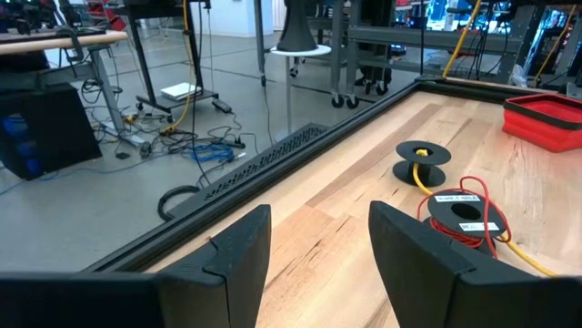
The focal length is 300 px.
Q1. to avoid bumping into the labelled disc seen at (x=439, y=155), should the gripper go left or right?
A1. Left

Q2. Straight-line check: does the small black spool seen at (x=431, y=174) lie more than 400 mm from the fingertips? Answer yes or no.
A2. No

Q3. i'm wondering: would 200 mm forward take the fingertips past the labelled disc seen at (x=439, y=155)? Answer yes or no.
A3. No

